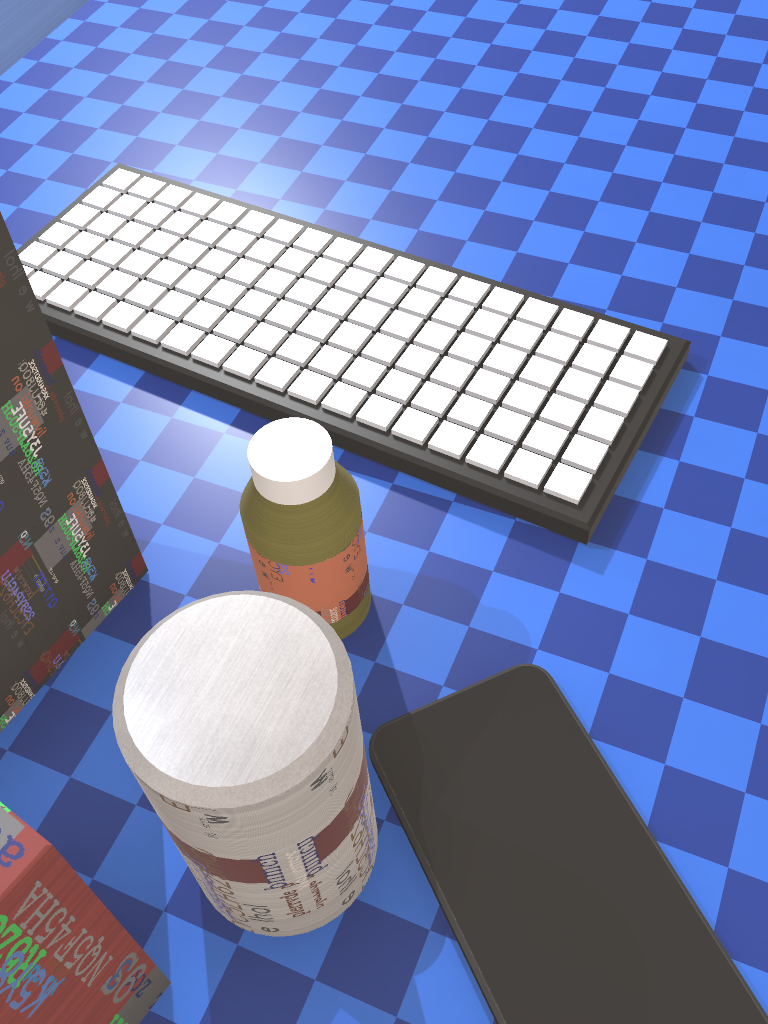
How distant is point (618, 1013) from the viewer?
1.072ft

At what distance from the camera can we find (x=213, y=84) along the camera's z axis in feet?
2.287

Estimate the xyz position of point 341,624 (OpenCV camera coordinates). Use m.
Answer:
(-0.017, 0.046, 0.417)

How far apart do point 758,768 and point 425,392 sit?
21.9 centimetres

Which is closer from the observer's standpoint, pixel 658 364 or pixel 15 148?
pixel 658 364

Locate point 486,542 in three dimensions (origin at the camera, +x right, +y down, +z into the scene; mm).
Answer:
(45, 13, 452)

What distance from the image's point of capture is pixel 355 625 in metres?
0.426

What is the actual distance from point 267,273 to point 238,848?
343 millimetres

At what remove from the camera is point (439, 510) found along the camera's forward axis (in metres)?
0.464

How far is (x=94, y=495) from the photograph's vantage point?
0.397 metres

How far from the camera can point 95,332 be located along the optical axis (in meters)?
0.529

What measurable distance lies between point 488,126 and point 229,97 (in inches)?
6.94

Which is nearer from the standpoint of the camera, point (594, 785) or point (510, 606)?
point (594, 785)

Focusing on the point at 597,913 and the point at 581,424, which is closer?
the point at 597,913

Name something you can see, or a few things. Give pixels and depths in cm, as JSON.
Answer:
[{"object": "can", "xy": [253, 757], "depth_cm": 26.4}]

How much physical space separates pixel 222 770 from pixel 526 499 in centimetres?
22.4

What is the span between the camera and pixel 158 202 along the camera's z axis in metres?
0.592

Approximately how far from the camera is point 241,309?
1.737ft
